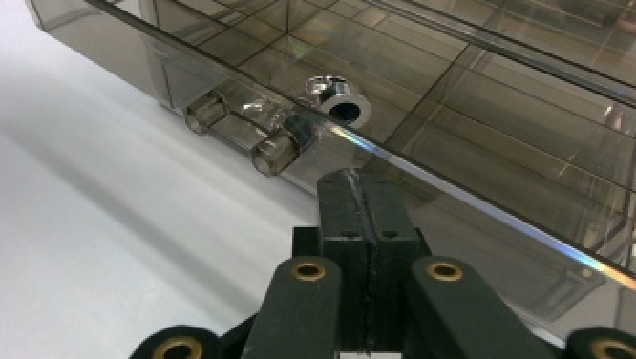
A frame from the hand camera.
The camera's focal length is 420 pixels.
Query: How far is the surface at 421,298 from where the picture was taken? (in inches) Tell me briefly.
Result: 2.6 in.
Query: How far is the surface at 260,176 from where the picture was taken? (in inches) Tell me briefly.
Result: 8.5 in.
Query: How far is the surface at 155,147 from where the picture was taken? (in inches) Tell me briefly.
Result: 8.8 in.
